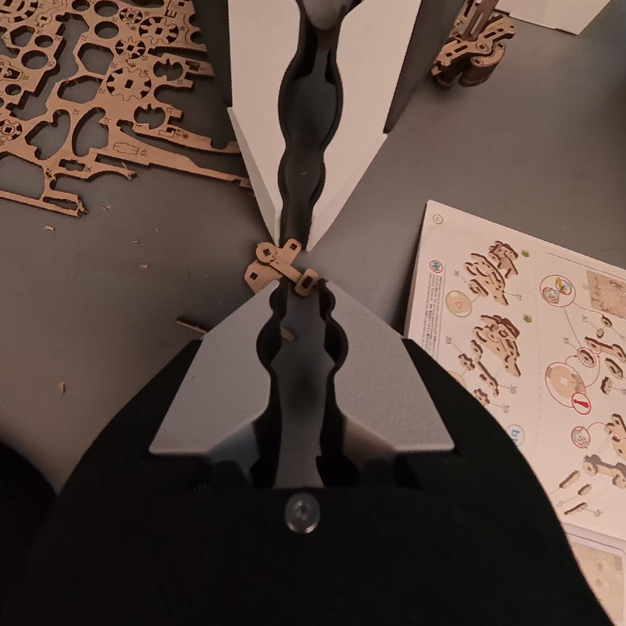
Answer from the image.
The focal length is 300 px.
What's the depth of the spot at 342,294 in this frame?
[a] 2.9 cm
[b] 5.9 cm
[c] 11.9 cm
[c] 11.9 cm

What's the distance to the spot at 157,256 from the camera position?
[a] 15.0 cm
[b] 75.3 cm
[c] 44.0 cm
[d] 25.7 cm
[a] 15.0 cm

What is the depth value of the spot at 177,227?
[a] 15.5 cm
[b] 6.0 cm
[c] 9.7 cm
[a] 15.5 cm

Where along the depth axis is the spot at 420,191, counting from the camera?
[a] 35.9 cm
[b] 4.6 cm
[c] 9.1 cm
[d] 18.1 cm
[d] 18.1 cm

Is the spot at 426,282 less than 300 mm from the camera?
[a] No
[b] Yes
[b] Yes

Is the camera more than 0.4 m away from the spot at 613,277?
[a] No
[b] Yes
[a] No

